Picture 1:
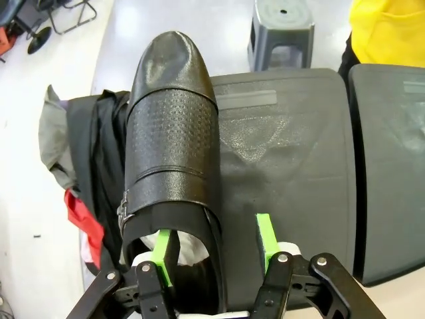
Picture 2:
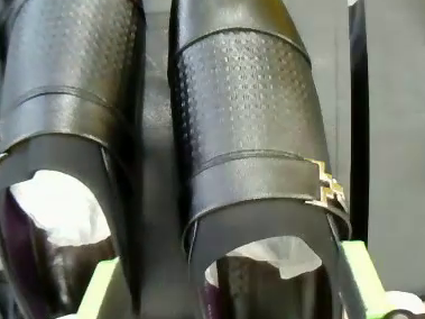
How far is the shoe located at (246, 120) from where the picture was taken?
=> 19.1 cm
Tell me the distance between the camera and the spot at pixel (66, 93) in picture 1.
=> 159.8 cm
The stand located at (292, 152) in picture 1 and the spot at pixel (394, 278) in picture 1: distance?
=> 21.3 cm
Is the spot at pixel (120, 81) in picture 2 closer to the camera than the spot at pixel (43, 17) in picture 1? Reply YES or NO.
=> YES
